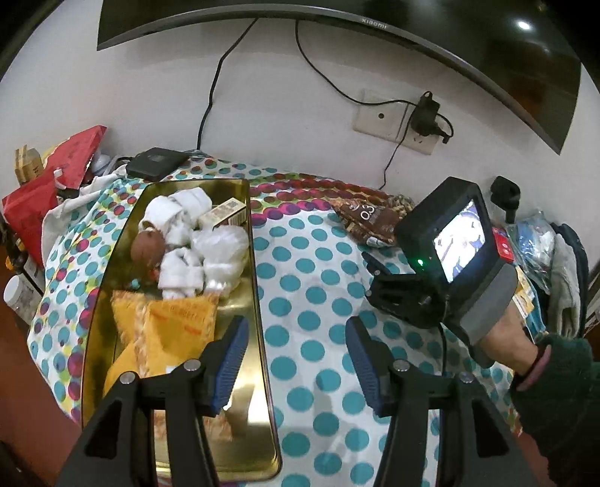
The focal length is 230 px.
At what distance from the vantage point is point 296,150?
41.7cm

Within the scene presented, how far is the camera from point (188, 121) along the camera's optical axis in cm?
37.8

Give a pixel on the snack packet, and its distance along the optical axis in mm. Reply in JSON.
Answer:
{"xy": [371, 221], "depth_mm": 302}

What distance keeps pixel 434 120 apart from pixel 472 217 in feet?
0.90

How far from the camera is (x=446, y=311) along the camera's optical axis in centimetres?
14.6

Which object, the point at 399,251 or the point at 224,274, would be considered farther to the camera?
the point at 399,251

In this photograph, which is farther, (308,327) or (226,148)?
(226,148)

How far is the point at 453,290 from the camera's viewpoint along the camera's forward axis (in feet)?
0.47

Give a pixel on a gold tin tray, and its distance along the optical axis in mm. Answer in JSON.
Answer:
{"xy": [241, 306], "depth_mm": 232}

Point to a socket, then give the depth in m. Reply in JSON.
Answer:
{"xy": [397, 119], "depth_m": 0.336}

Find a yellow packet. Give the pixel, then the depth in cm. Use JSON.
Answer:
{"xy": [176, 322], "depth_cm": 16.1}

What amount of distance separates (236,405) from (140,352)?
9.3 centimetres

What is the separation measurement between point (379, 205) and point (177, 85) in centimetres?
47.4

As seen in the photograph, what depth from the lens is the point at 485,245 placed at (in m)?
0.14

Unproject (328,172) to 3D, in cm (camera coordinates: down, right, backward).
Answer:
(-17.6, 6.7, -44.4)

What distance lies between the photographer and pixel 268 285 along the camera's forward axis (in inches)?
10.22

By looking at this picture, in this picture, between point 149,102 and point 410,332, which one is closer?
point 410,332

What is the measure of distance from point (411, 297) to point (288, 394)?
14.5 centimetres

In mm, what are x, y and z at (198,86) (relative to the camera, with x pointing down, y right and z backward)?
(-332, -189, -322)

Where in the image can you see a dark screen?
(375, 11)

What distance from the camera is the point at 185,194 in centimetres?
26.8

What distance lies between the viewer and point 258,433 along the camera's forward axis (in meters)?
0.15

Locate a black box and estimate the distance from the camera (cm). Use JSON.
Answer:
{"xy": [158, 161], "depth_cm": 37.1}
